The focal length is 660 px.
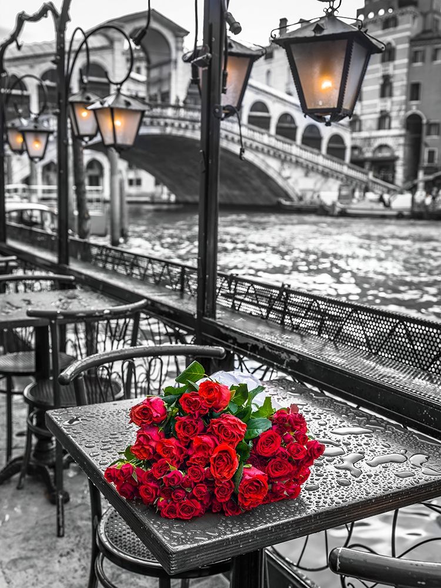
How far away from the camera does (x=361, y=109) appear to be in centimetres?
3297

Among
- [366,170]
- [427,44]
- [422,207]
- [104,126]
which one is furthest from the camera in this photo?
[366,170]

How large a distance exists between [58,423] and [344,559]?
43.3 inches

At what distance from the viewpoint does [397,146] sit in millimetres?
35031

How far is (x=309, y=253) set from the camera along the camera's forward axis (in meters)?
19.1

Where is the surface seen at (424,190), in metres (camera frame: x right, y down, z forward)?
(10.68, -5.40, 34.62)

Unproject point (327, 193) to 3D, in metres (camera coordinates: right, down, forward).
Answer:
(5.93, -5.57, 36.81)

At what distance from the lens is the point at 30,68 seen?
37.0 meters

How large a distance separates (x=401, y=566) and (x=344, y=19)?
233 centimetres

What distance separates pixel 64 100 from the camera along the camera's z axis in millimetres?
5598

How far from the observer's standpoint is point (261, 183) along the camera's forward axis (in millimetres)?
37219

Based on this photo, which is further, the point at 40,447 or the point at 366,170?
the point at 366,170

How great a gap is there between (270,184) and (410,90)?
10.6 meters

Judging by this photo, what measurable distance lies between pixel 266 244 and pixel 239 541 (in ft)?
65.6

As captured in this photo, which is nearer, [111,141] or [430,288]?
[111,141]

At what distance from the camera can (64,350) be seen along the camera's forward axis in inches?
187

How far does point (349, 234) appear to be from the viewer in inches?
998

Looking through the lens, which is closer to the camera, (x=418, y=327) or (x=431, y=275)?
(x=418, y=327)

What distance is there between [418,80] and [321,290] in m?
15.7

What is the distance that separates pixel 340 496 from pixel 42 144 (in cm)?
726

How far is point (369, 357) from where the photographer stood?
2740mm

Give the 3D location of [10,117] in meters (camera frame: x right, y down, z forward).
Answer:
(-11.26, -9.46, 35.47)

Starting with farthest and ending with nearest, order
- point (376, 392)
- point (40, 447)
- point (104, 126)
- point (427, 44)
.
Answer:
point (427, 44) > point (104, 126) > point (40, 447) > point (376, 392)
